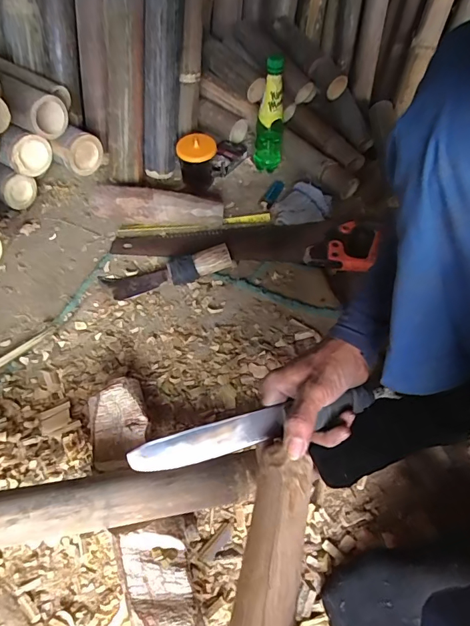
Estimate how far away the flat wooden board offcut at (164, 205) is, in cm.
80.0
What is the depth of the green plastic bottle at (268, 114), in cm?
84.4
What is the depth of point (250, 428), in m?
0.42
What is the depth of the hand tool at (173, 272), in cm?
74.0
